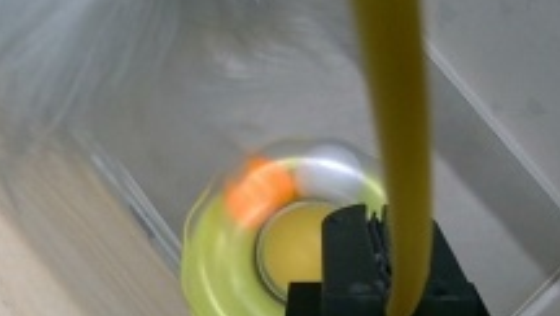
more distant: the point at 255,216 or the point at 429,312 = The point at 255,216.
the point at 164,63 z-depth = 18.9 inches.
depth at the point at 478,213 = 17.8 inches.
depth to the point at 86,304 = 16.9 inches.
